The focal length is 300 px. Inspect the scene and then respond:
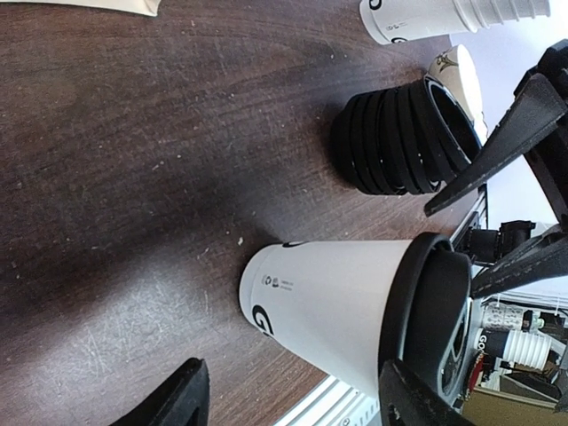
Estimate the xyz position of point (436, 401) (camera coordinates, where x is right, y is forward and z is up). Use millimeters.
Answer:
(38, 62, -47)

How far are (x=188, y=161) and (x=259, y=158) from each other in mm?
50

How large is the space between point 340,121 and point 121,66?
163 mm

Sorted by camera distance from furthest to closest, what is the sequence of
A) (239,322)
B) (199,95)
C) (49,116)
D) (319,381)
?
(319,381) > (239,322) > (199,95) > (49,116)

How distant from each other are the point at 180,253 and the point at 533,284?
837mm

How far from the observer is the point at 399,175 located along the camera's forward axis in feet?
0.659

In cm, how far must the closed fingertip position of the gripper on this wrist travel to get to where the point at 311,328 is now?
3.8

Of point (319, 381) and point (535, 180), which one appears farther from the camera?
point (535, 180)

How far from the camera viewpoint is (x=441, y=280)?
0.102 metres

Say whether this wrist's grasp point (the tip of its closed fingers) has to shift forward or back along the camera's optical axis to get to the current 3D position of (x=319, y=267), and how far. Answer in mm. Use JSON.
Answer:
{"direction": "forward", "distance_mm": 46}

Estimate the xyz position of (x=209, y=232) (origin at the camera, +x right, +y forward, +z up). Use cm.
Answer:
(-4.8, 17.1, -0.7)

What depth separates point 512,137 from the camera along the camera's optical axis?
3.62 inches

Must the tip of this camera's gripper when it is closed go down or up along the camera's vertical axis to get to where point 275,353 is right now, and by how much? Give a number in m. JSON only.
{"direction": "down", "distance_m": 0.045}

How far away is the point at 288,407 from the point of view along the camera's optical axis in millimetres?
219

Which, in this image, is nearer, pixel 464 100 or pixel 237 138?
pixel 237 138

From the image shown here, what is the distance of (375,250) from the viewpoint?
0.127m

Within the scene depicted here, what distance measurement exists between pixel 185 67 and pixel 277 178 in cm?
9.6

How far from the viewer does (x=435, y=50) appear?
0.421 m

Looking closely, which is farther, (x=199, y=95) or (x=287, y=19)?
(x=287, y=19)

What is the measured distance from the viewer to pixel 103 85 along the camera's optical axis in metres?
0.123

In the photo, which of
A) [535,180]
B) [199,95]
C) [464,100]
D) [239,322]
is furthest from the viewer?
[535,180]

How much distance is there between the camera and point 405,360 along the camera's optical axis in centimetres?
9.5

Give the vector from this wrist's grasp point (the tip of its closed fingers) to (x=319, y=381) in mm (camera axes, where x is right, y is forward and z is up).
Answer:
(24, 151, -91)

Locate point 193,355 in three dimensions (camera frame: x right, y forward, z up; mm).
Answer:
(-60, 164, -82)

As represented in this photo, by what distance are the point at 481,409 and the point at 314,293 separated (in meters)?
3.021

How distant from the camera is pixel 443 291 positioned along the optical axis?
9.8 centimetres

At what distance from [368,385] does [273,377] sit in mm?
123
